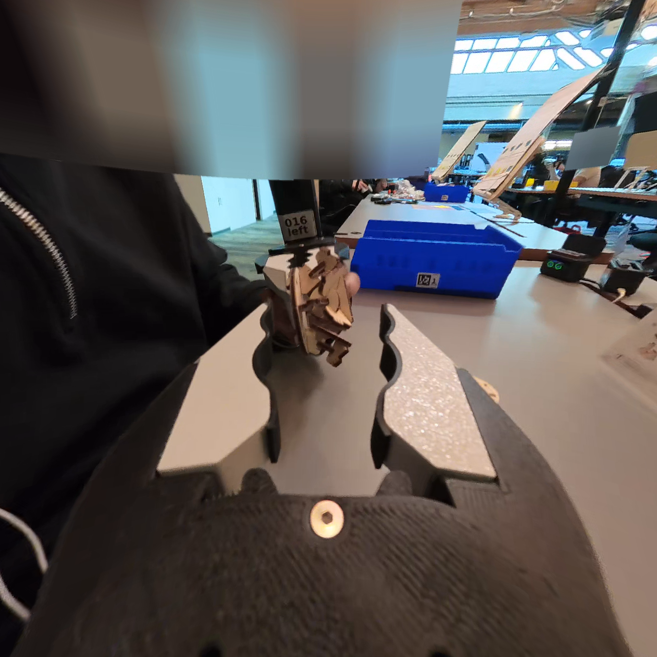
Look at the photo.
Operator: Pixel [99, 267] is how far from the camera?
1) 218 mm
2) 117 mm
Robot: 1
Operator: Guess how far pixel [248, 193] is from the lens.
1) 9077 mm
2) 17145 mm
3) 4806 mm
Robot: 3
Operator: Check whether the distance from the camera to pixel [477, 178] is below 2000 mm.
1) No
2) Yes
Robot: 1
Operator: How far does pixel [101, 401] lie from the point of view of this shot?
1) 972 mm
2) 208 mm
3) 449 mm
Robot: 2
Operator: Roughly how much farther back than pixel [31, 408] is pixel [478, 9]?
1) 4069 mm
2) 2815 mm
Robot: 1
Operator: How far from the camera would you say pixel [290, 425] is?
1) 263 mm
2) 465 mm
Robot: 1
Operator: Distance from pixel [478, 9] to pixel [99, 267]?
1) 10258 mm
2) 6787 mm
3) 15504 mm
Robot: 2
